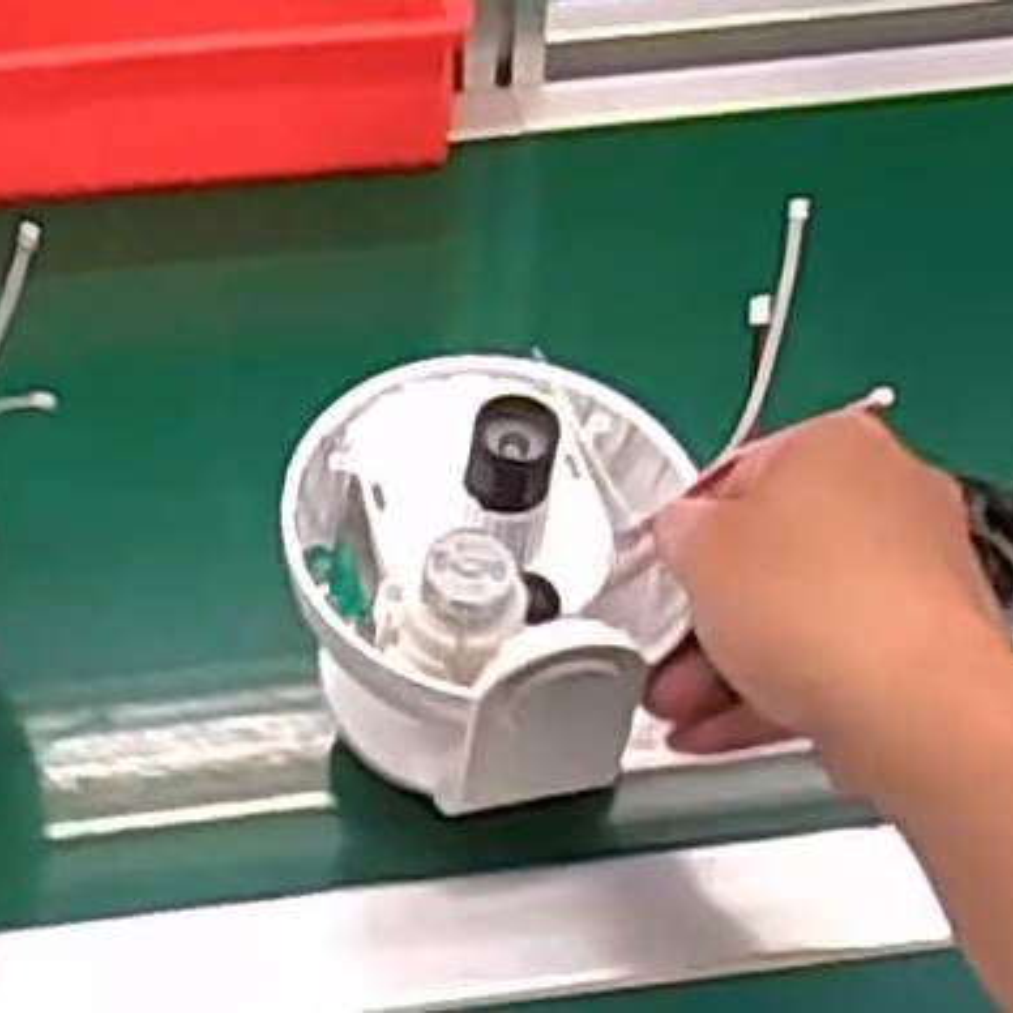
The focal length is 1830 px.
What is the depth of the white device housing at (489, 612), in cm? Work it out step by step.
Endpoints: (483, 353), (483, 813)
Physical size: about 12.8 cm
Size in pixels = 813 - 353 = 460 px
Distance = focal length * physical size / size in pixels = 1830 * 12.8 / 460 = 50.9 cm
